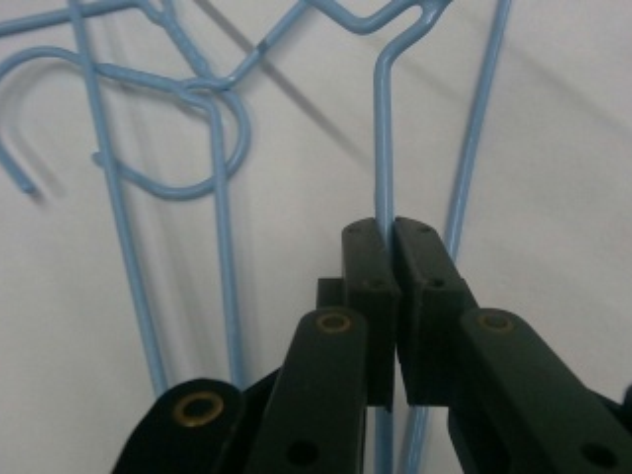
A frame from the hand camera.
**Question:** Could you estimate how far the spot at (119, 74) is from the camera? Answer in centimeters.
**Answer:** 17.9

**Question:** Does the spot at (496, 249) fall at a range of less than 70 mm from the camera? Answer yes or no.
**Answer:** No.

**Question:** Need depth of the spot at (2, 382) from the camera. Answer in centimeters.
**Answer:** 15.6

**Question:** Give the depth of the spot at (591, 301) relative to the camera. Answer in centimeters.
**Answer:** 13.0

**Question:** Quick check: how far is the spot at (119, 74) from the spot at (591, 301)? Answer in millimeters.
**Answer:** 194

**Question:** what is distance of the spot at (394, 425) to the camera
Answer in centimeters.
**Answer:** 13.1

